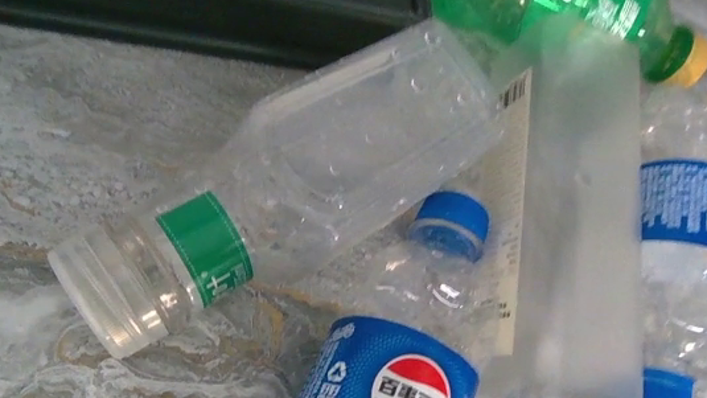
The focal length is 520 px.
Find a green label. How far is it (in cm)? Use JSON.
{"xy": [200, 229], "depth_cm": 15.4}
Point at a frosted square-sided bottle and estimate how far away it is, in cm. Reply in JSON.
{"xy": [349, 144], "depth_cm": 17.1}
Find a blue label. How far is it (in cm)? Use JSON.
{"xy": [387, 394], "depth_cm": 15.5}
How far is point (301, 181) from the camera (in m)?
0.163
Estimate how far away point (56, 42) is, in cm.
20.0
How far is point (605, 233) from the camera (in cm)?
20.4
